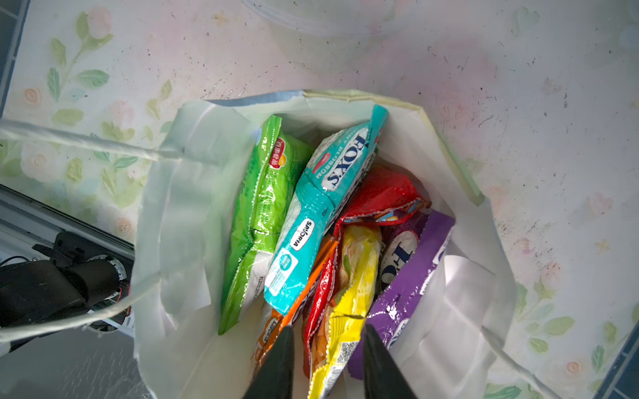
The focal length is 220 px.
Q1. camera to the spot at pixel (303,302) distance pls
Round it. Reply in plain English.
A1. 17 cm, roughly.

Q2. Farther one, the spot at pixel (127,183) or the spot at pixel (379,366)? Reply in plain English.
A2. The spot at pixel (127,183) sits farther back.

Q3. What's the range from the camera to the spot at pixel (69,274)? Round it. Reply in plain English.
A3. It's 31 cm away.

